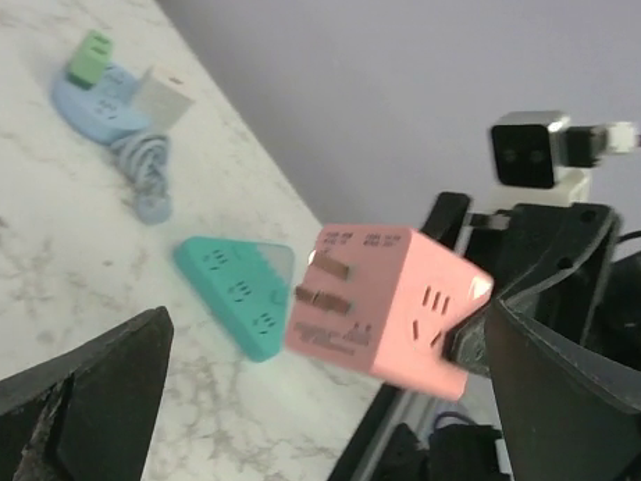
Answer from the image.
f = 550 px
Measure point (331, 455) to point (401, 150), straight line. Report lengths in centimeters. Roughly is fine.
roughly 43cm
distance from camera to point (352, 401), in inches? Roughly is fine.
26in.
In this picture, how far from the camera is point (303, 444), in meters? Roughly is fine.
It's about 0.57m away.
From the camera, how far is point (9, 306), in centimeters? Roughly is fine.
Looks like 43cm.
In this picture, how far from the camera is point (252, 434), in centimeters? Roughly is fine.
Approximately 53cm.
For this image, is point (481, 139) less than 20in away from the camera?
no
